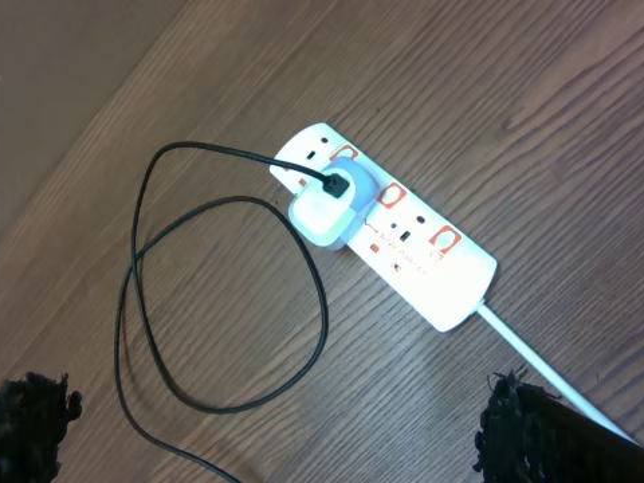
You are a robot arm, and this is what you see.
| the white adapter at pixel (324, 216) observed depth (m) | 0.333 |
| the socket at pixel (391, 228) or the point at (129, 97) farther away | point at (129, 97) |
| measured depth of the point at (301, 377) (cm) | 37.5 |
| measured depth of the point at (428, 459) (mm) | 334 |
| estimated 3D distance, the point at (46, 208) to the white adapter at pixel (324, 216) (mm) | 400 |
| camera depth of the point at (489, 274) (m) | 0.321 |
